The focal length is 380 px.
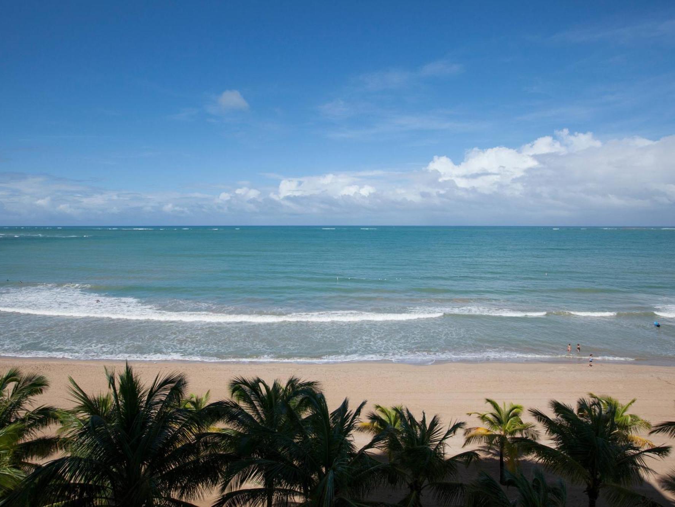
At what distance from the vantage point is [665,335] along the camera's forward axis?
89.5 ft

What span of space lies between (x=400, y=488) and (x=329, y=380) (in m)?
9.45

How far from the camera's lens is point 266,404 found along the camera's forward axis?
8934 millimetres

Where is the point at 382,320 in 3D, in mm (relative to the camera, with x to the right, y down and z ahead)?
(3649, 5408, 30867)

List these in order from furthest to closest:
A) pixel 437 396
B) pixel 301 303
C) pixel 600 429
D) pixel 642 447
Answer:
pixel 301 303 → pixel 437 396 → pixel 642 447 → pixel 600 429

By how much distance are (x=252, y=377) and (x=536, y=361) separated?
55.0ft

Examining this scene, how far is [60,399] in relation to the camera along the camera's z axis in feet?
57.1

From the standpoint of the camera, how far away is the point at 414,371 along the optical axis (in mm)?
21272

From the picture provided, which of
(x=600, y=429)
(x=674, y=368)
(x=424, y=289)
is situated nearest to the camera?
(x=600, y=429)

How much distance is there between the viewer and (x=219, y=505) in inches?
295

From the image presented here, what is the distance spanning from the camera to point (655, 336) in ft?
89.2

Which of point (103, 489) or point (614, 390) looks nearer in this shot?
point (103, 489)

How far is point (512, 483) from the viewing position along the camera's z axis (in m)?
9.46

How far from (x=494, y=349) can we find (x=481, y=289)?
1785 cm

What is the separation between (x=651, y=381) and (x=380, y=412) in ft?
57.7

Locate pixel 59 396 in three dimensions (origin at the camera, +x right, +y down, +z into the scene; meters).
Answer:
(-12.94, 6.64, 17.75)

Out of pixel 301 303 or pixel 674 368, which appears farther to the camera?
pixel 301 303

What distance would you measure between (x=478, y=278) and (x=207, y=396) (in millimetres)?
41591

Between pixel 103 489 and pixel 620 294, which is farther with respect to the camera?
pixel 620 294

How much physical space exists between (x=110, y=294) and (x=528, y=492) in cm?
4082

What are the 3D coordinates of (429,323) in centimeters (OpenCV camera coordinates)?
(721, 552, 2983)

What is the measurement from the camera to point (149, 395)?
298 inches

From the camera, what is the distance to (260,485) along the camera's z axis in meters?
10.8
